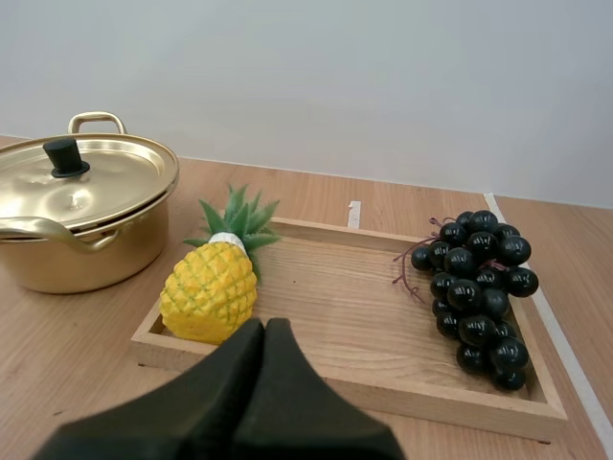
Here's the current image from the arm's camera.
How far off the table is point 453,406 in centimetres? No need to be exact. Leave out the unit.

2

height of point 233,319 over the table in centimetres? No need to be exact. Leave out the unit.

4

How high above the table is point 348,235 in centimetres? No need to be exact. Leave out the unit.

2

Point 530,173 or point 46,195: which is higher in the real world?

point 46,195

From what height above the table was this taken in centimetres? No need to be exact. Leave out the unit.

22

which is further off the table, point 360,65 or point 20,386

point 360,65

